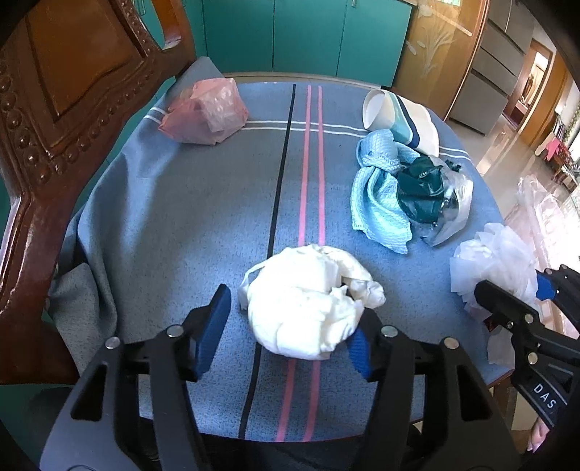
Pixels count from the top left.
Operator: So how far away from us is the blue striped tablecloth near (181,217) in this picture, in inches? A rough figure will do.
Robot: Maybe 6in.
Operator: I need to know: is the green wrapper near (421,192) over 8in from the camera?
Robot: Nope
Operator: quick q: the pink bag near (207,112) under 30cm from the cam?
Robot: Yep
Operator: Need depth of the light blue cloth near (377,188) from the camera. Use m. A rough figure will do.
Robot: I'd estimate 0.16m.
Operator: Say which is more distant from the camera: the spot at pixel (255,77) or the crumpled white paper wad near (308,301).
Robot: The spot at pixel (255,77), by depth.
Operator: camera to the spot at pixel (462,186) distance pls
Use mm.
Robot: It's about 113mm away.
